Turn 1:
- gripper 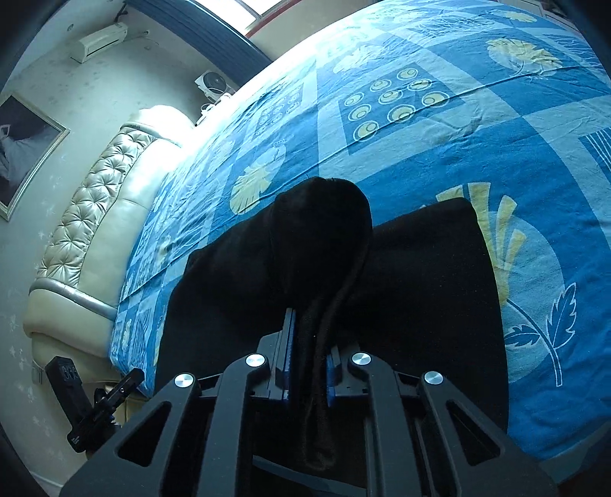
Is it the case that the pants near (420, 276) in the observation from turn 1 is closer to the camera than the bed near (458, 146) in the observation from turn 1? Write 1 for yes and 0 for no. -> 1
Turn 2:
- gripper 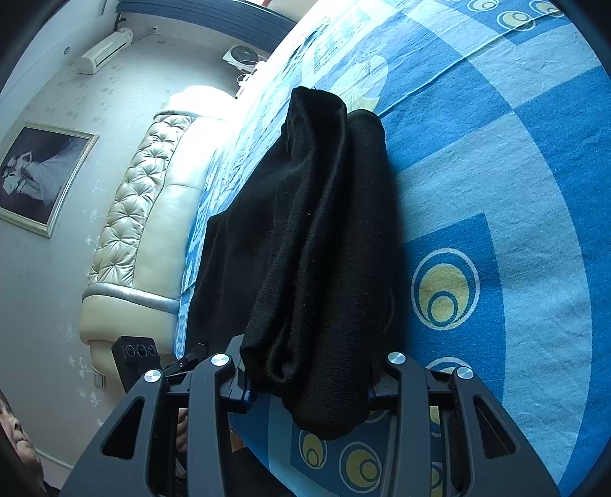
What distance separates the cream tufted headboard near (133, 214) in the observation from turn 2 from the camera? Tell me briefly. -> 0.982 m or so.
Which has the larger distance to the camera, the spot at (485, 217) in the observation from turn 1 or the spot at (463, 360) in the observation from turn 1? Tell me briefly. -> the spot at (485, 217) in the observation from turn 1
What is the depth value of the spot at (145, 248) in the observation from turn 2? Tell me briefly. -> About 0.951 m.
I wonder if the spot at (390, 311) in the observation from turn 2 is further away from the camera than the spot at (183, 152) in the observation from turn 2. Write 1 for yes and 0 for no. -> 0
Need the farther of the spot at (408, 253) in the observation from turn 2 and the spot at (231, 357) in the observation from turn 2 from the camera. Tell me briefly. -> Farther: the spot at (408, 253) in the observation from turn 2
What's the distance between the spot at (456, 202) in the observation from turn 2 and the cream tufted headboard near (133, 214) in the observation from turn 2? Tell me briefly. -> I'd say 1.352 m.
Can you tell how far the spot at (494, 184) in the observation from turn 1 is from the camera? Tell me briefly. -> It's roughly 0.124 m from the lens.
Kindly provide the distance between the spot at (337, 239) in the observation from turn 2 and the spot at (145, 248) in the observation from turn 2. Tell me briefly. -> Close to 1.180 m.
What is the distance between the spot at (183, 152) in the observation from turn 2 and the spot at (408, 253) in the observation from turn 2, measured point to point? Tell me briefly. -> The distance is about 1.487 m.
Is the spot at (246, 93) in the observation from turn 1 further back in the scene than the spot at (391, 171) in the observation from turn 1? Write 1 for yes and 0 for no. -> 1
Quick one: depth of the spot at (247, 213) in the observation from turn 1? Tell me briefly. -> 0.320 m or so.
